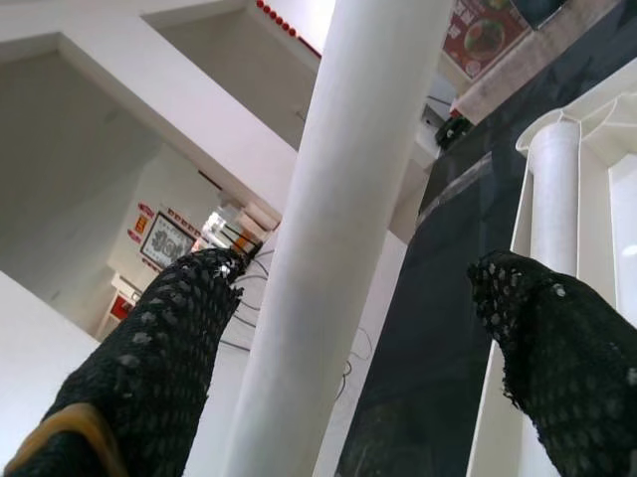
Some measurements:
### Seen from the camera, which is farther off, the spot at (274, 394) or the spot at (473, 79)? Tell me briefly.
the spot at (473, 79)

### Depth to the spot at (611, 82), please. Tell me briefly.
Roughly 32.3 centimeters.

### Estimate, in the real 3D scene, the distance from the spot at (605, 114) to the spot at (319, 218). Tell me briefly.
Estimated: 31.4 centimeters.

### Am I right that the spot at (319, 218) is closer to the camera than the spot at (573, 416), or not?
No.

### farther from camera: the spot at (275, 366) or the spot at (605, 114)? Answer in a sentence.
The spot at (605, 114) lies farther out.

